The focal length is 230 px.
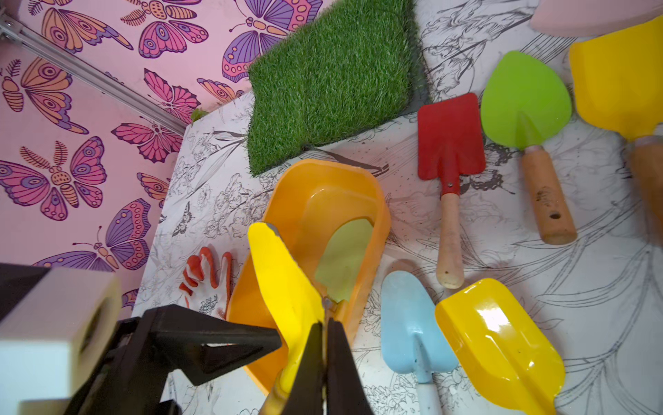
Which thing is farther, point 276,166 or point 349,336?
point 276,166

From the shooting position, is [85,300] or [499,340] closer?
[85,300]

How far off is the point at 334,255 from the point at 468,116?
0.720 ft

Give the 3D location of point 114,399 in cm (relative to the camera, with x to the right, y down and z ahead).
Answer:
(-9.7, 8.4, 10.7)

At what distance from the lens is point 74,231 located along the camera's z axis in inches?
22.01

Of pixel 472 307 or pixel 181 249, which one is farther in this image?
pixel 181 249

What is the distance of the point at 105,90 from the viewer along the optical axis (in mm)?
631

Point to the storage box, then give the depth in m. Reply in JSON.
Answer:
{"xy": [311, 201], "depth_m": 0.357}

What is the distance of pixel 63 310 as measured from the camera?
0.238ft

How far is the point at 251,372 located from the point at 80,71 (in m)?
0.797

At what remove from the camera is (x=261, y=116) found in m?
0.470

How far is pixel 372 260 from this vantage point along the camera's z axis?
0.235m

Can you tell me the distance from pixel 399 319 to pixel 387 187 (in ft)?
0.480

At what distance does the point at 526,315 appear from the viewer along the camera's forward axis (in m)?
0.187

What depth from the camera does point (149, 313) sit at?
142mm

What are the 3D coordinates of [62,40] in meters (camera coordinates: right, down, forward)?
(-0.616, -0.355, 0.543)

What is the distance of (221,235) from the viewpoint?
18.53 inches

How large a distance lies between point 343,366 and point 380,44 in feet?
1.290
